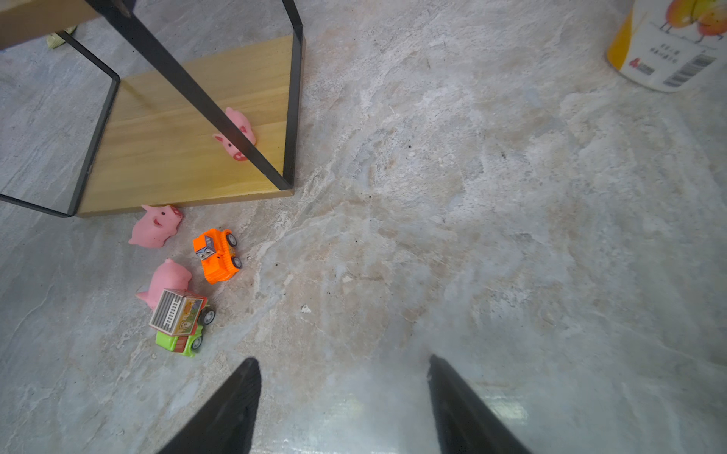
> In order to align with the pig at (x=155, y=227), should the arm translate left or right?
Left
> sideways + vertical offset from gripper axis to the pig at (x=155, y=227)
Left 7 inches, then down 1 inch
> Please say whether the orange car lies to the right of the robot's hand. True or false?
False
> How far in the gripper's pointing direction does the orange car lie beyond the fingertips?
5 inches
